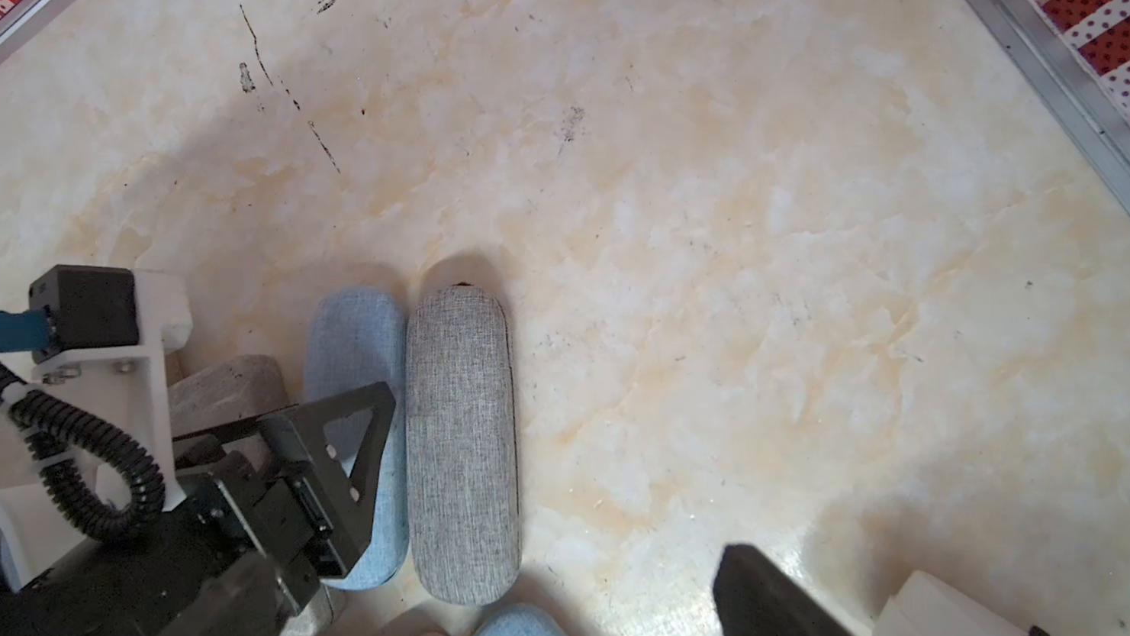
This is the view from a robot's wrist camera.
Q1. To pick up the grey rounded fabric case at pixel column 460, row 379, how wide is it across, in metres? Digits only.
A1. 0.060

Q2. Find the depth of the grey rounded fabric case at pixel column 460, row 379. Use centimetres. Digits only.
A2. 28.8

